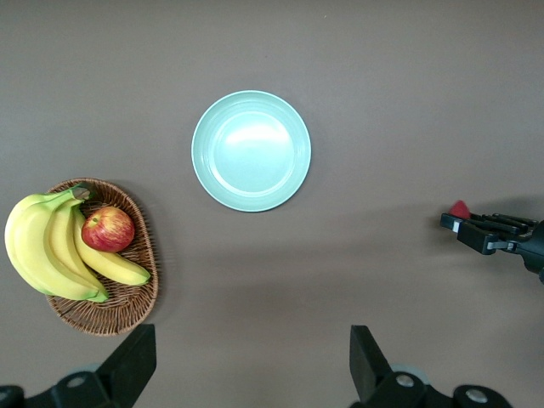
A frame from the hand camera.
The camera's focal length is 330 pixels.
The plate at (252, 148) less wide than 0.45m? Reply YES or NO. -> YES.
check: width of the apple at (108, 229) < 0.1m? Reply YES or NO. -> YES.
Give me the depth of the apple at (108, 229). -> 0.512m.
